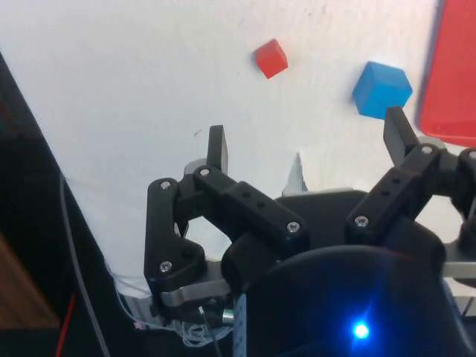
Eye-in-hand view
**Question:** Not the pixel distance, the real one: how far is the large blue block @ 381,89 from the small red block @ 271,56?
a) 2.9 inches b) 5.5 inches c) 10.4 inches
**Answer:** b)

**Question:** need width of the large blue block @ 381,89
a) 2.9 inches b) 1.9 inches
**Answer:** a)

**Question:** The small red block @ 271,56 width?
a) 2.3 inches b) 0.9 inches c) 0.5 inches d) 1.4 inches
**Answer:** d)

